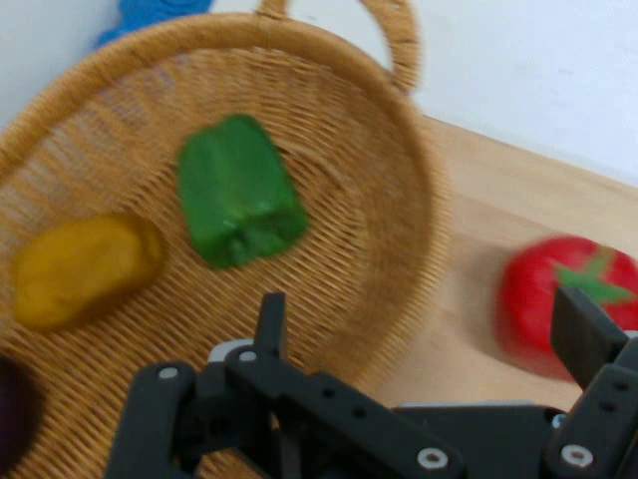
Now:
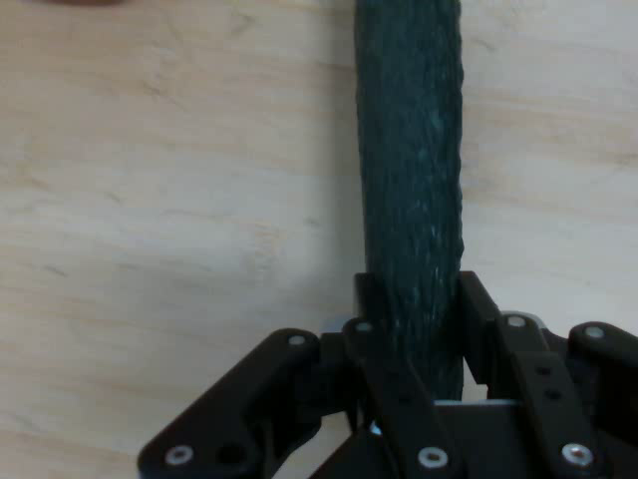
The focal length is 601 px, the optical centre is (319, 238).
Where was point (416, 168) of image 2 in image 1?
out of view
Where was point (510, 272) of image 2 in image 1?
out of view
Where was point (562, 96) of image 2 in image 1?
out of view
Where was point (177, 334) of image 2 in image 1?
out of view
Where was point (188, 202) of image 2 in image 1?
out of view
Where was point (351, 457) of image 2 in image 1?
on the gripper
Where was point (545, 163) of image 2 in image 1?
out of view
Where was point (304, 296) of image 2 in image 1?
out of view
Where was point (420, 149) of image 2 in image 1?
out of view
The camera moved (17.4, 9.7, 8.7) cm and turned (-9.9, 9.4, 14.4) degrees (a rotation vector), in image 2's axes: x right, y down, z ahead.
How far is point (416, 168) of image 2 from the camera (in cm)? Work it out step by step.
In image 1: out of view, so can't triangulate
Estimated depth ≈ 18.3 cm
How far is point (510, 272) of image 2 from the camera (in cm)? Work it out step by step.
In image 1: out of view, so can't triangulate
Estimated depth ≈ 23.4 cm
